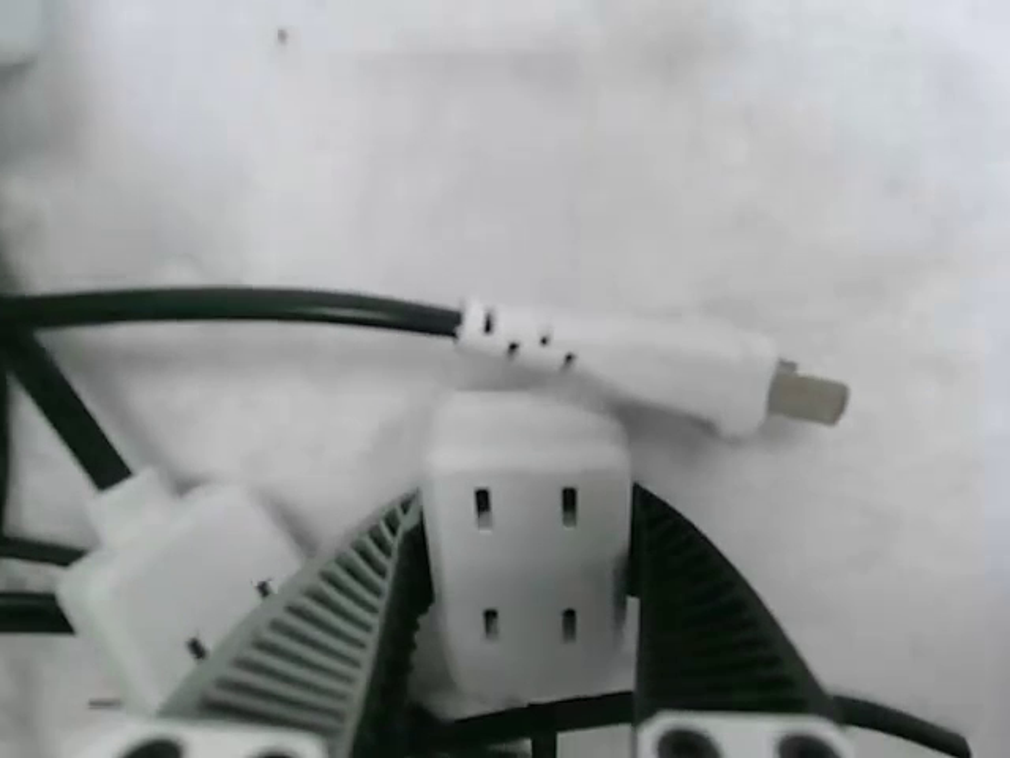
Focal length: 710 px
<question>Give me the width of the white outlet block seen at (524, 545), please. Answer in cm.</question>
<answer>Something like 2.8 cm.</answer>
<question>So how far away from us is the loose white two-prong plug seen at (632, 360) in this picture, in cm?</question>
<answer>Depth: 9.8 cm.</answer>
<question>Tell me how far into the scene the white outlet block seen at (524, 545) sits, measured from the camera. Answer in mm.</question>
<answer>Maybe 99 mm.</answer>
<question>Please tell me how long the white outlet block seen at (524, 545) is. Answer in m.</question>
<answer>It measures roughly 0.048 m.</answer>
